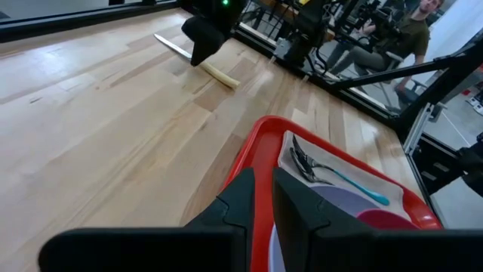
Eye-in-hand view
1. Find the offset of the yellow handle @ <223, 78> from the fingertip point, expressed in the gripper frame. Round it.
left 0.05 m, then up 0.00 m, then forward 0.40 m
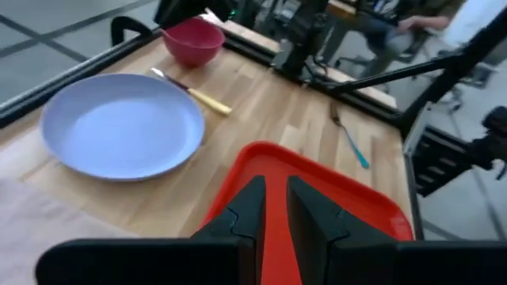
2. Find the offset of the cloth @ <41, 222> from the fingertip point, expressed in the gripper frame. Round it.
left 0.28 m, then down 0.15 m, then forward 0.17 m
